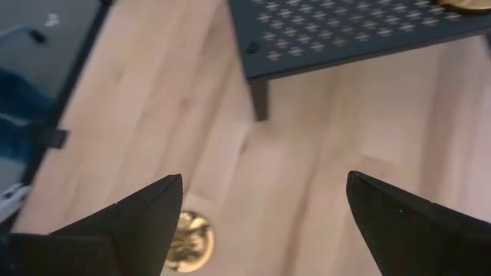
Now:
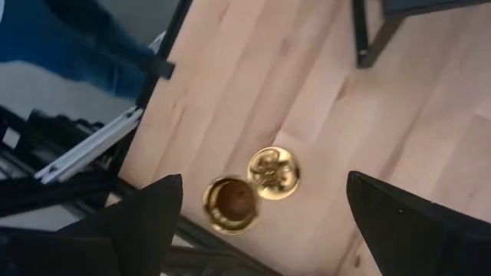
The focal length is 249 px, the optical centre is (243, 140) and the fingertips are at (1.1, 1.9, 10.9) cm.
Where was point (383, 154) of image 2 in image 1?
[293, 203]
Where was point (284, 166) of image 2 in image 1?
[191, 234]
